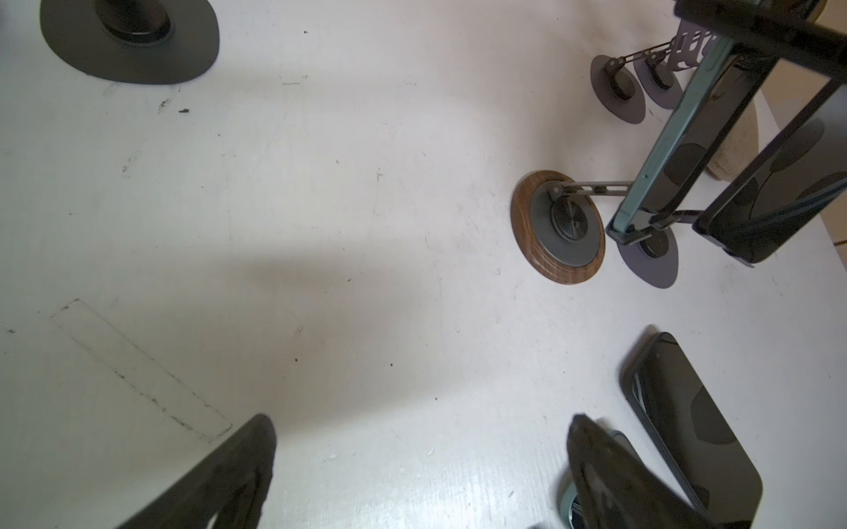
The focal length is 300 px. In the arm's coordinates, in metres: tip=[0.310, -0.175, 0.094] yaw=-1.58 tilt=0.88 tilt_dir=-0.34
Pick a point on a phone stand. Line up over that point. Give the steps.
Phone stand: pixel (556, 225)
Where the gripper would land: (370, 408)
Error right in the picture ≈ 0.137 m
Error up in the picture ≈ 0.119 m
Picture right, in the arm's axes = (cos(yaw), sin(yaw)) = (cos(-1.58), sin(-1.58)) = (-0.009, -1.000)
Picture up, in the arm's axes = (-sin(yaw), cos(yaw)) = (1.000, -0.009)
Move = error right × picture right + error up × picture up = 0.137 × (-0.009, -1.000) + 0.119 × (1.000, -0.009) = (0.118, -0.138) m
New position = tip + move = (0.310, -0.175) + (0.118, -0.138) = (0.428, -0.313) m
Length of the move = √(0.118² + (-0.138)²) = 0.182 m
Already lined up (within 0.02 m)? 0.182 ≥ 0.02, so no
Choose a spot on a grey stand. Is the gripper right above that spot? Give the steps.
Grey stand: pixel (651, 258)
Where the gripper would land: (370, 408)
Error right in the picture ≈ 0.255 m
Error up in the picture ≈ 0.110 m
Picture right, in the arm's axes = (cos(yaw), sin(yaw)) = (cos(-1.58), sin(-1.58)) = (-0.009, -1.000)
Picture up, in the arm's axes = (-sin(yaw), cos(yaw)) = (1.000, -0.009)
Move = error right × picture right + error up × picture up = 0.255 × (-0.009, -1.000) + 0.110 × (1.000, -0.009) = (0.108, -0.256) m
New position = tip + move = (0.310, -0.175) + (0.108, -0.256) = (0.418, -0.431) m
Length of the move = √(0.108² + (-0.256)²) = 0.278 m
Lined up (within 0.02 m)? 0.278 ≥ 0.02, so no
